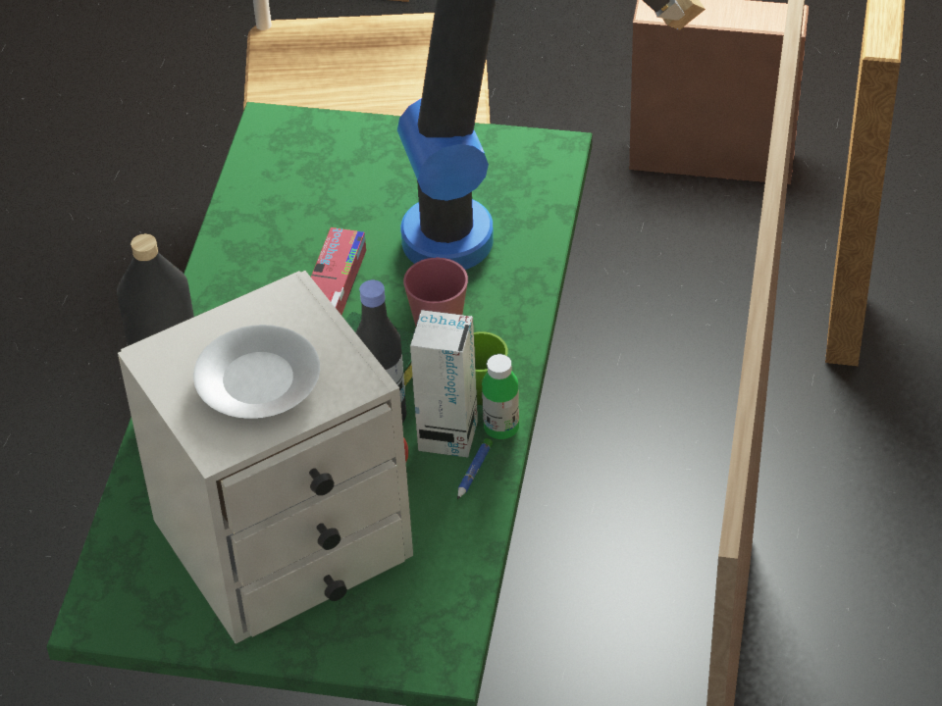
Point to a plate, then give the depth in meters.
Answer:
(256, 371), 2.534 meters

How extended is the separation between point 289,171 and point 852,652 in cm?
127.9

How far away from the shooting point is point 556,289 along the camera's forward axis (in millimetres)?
3040

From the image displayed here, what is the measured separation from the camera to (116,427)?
4121 millimetres

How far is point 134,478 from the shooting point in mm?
2837

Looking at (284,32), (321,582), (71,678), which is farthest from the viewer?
(284,32)

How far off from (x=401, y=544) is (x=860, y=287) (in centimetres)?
157.3

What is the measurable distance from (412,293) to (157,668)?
623mm

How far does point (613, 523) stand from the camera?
3.931 meters

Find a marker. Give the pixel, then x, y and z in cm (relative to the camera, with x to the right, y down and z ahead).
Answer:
(474, 467), at (0.4, 14.4, 281.6)

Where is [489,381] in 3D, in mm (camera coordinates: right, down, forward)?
(23, 36, 2800)

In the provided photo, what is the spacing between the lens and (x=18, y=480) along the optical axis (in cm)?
404.0

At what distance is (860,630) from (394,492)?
139.5 centimetres

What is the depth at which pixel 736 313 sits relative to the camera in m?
4.267

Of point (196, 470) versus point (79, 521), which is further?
point (79, 521)

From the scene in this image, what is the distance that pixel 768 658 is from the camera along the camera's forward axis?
3.725 metres

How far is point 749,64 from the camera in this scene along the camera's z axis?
14.088ft

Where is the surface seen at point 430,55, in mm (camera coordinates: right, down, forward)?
(-52, -380, 2862)

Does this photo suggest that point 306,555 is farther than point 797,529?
No
